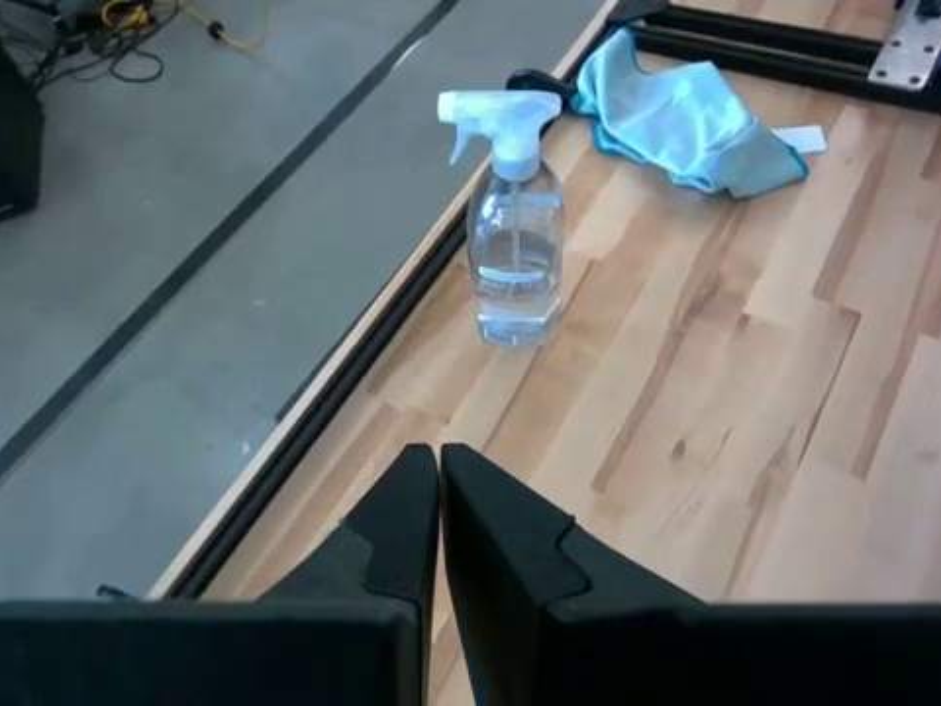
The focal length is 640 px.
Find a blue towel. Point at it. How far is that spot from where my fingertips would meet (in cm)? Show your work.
Where the fingertips would meet: pixel (439, 470), depth: about 11.0 cm
Blue towel: pixel (677, 124), depth: about 68.0 cm
Ahead = object depth - fingertip depth = 68.0 - 11.0 = 57.0 cm
Right of the fingertips: about 31.0 cm
Down from the fingertips: about -27.2 cm
Straight-line distance = sqrt(ahead^2 + right^2 + down^2) = sqrt(57.0^2 + 31.0^2 + (-27.2)^2) = 70.4 cm
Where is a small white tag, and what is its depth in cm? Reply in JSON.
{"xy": [802, 138], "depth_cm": 67.2}
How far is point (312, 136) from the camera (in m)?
2.172
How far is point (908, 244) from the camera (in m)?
0.588
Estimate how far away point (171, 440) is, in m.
1.641
